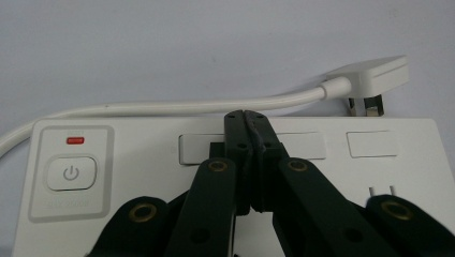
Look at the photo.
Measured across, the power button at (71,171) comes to 13 mm.
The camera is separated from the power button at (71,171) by 95 mm.
